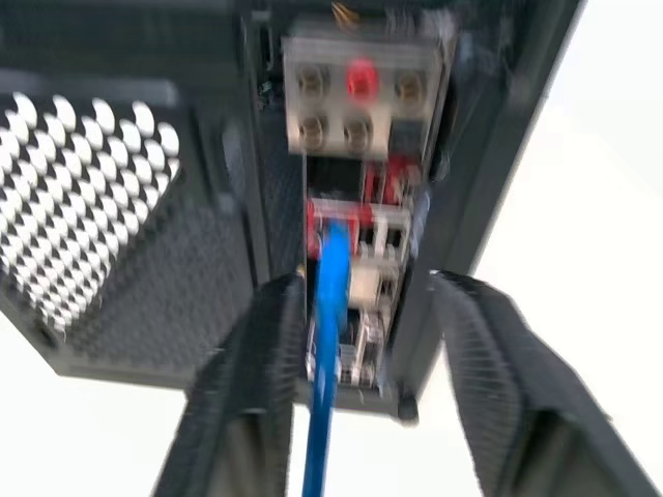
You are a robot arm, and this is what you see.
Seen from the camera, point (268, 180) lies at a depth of 12.8 cm.
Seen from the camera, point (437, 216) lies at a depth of 12.9 cm.
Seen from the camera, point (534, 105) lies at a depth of 10.3 cm.
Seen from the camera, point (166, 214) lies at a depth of 14.1 cm.
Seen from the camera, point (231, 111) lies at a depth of 11.3 cm.
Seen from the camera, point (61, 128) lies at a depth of 12.0 cm.
